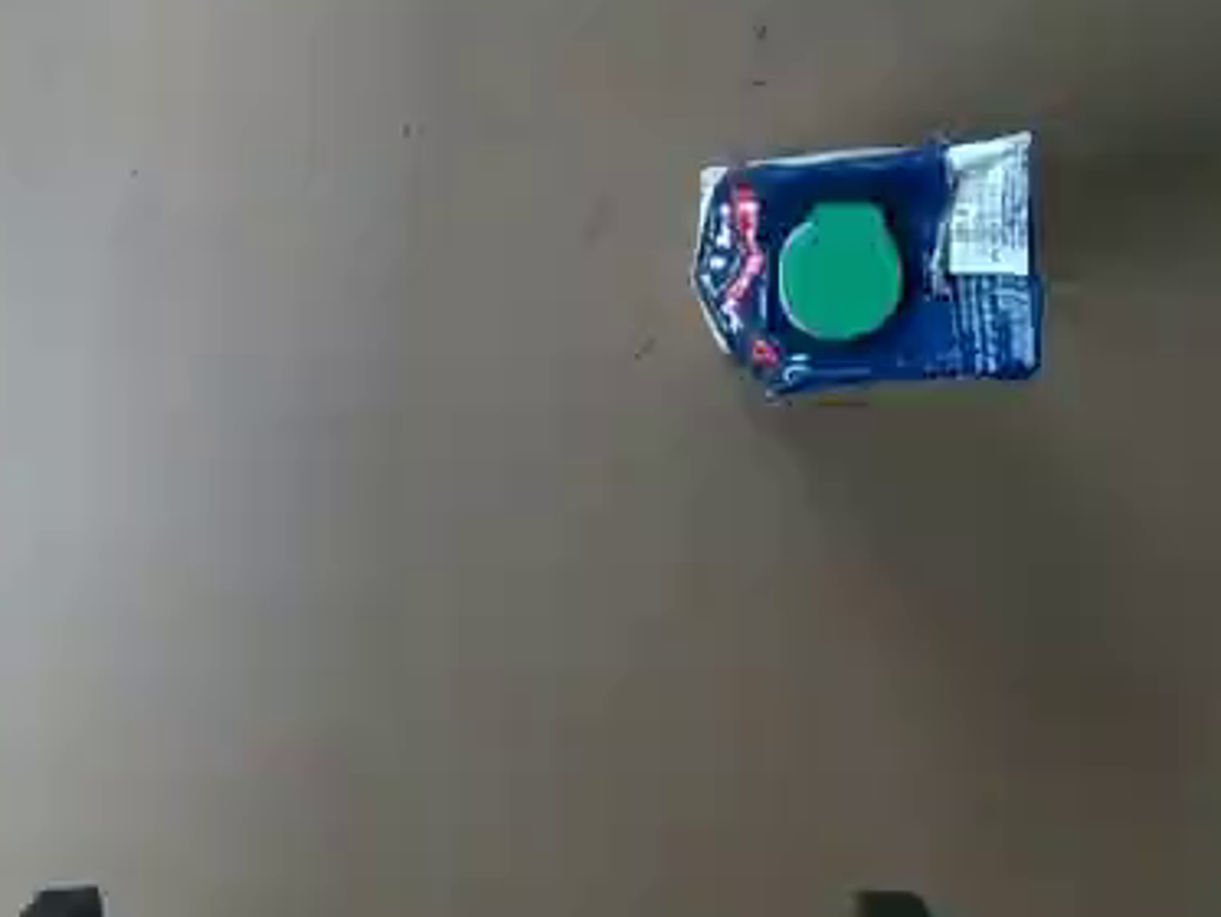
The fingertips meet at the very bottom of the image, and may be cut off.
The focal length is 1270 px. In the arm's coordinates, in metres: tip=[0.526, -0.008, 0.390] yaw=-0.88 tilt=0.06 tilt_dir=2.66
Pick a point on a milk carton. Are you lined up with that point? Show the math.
Milk carton: pixel (859, 270)
Spot straight below the gripper: (592, 466)
Gap right in the image ≈ 0.078 m
Gap up in the image ≈ 0.080 m
Image right, in the arm's axes = (cos(yaw), sin(yaw)) = (cos(-0.88), sin(-0.88)) = (0.637, -0.771)
Image up, in the arm's axes = (-sin(yaw), cos(yaw)) = (0.771, 0.637)
Move = gap right × image right + gap up × image up = 0.078 × (0.637, -0.771) + 0.080 × (0.771, 0.637) = (0.111, -0.009) m
New position = tip + move = (0.526, -0.008) + (0.111, -0.009) = (0.637, -0.017) m
Distance to move = √(0.111² + (-0.009)²) = 0.111 m
Lined up (within 0.02 m)? 0.111 ≥ 0.02, so no
